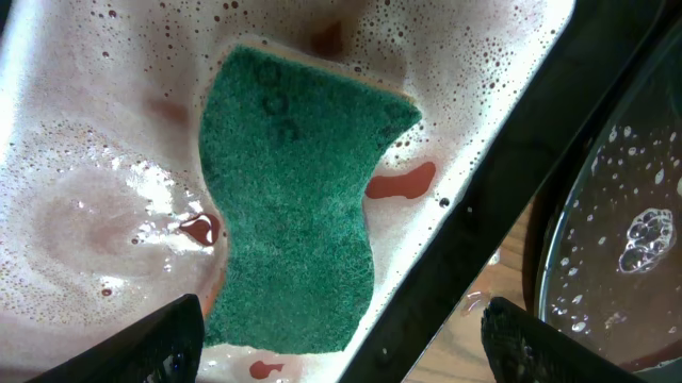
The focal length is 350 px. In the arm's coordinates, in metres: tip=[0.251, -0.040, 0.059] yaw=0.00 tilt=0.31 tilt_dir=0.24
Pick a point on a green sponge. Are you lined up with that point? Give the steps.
Green sponge: pixel (288, 202)
Where the gripper would land: (309, 245)
Gap right in the image ≈ -0.007 m
Gap up in the image ≈ 0.018 m
Image right, in the arm's axes = (cos(yaw), sin(yaw)) = (cos(0.00), sin(0.00)) = (1.000, 0.000)
Image up, in the arm's axes = (-sin(yaw), cos(yaw)) = (0.000, 1.000)
Move = gap right * image right + gap up * image up = -0.007 * (1.000, 0.000) + 0.018 * (0.000, 1.000) = (-0.007, 0.018) m
Target = tip + move = (0.251, -0.040) + (-0.007, 0.018) = (0.244, -0.022) m
Length of the move = sqrt((-0.007)^2 + 0.018^2) = 0.019 m
Lined up (within 0.02 m)? 0.019 < 0.02, so yes
